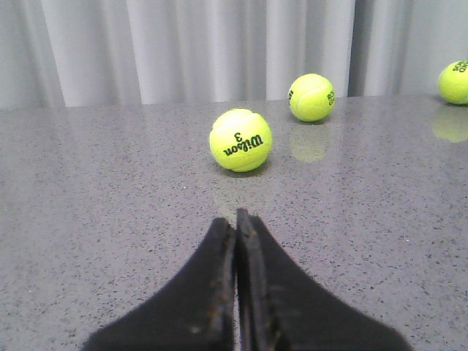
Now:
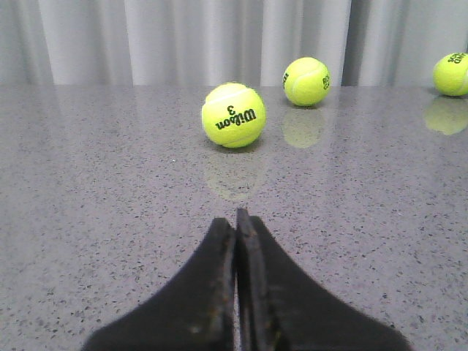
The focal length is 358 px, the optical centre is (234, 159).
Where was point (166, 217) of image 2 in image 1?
[179, 250]
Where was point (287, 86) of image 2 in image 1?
[292, 103]
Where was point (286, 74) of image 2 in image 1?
[291, 92]
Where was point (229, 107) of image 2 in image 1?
[236, 134]
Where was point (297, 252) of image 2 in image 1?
hidden
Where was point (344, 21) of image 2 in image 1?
[347, 34]
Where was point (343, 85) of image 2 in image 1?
[349, 95]
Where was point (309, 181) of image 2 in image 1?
[317, 206]
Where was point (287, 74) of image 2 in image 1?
[292, 91]
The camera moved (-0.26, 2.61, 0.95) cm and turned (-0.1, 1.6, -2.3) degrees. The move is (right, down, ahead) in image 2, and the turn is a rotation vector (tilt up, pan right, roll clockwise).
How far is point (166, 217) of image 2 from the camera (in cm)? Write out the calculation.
Match in image 1: (179, 250)
Lens distortion: small
Corrected for the turn = (179, 250) rotated by (0.1, -1.6, 2.3) degrees = (165, 247)
Parallax in y = 247 - 217 = 30 px
Pixels from centre = 247 - 159 = 88 px
Depth = (focal length * move down - pixels from centre * move ahead) / parallax = (358 * 2.61 - 88 * 0.95) / 30 = (934.38 - 83.6) / 30 = 850.78 / 30 = 28.4 cm
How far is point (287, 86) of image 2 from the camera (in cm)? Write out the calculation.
Match in image 1: (292, 103)
Lens distortion: small
Corrected for the turn = (292, 103) rotated by (0.1, -1.6, 2.3) degrees = (284, 105)
Parallax in y = 105 - 86 = 19 px
Pixels from centre = 105 - 159 = -54 px
Depth = (focal length * move down - pixels from centre * move ahead) / parallax = (358 * 2.61 - (-54) * 0.95) / 19 = (934.38 - (-51.3)) / 19 = 985.68 / 19 = 51.9 cm
